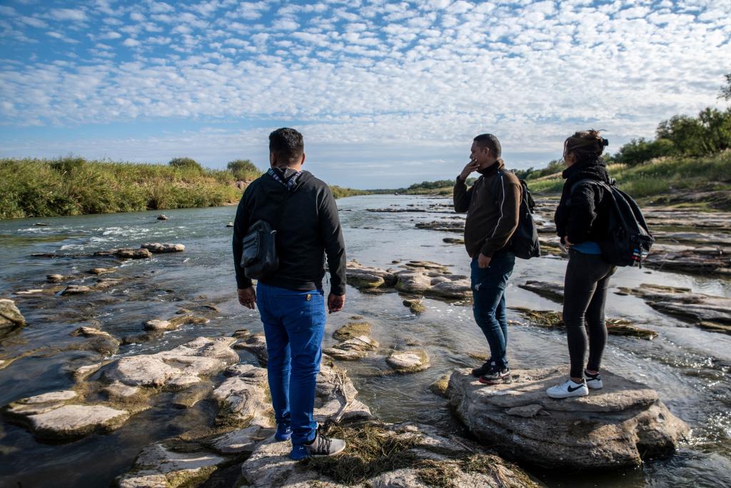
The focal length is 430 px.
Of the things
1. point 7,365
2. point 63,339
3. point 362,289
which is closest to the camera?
point 7,365

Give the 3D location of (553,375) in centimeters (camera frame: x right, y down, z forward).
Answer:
(186, 130, 421)

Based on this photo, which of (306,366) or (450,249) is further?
(450,249)

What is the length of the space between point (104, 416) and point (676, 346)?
7.17 meters

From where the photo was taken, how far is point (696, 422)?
13.2 feet

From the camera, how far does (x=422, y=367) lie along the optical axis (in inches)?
218

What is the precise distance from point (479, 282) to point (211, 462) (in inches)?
112

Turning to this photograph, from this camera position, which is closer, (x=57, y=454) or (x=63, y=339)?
(x=57, y=454)

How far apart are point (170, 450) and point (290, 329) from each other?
1588mm

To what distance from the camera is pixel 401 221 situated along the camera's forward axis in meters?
31.0

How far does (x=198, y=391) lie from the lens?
16.0ft

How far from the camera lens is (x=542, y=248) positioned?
15.6m

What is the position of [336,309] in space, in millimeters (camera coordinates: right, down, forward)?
(-240, 539, 3543)

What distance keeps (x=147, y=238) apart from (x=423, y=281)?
1429cm

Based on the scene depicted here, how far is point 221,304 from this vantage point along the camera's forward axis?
892cm

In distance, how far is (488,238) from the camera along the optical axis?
158 inches

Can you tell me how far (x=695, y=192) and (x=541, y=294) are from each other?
2512 centimetres

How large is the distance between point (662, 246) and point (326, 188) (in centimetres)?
1447

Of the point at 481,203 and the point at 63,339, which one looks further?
the point at 63,339

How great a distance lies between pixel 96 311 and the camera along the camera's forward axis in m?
8.23

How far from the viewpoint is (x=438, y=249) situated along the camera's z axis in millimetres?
17031

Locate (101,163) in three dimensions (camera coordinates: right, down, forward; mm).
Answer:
(-20913, -6322, 33781)

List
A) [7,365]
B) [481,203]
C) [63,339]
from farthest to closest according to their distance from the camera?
[63,339]
[7,365]
[481,203]
